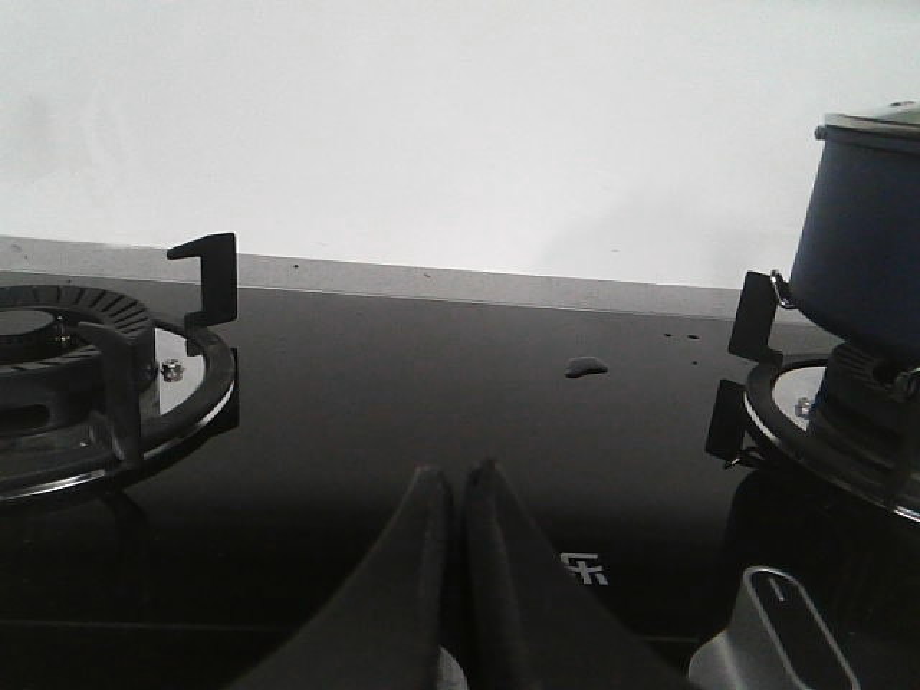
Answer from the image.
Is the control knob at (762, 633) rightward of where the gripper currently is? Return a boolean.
True
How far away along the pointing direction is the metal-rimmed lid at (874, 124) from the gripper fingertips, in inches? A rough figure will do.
Approximately 8 inches.
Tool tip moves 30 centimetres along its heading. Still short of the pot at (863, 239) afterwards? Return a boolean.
False
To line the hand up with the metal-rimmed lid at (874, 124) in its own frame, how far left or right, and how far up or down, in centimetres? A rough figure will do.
Right: 17 centimetres and up: 4 centimetres.
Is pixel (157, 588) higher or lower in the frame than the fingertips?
Lower.
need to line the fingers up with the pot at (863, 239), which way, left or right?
Right.
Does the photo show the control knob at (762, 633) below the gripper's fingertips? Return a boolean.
True.
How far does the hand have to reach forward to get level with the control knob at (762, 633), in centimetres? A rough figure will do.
Approximately 4 centimetres.
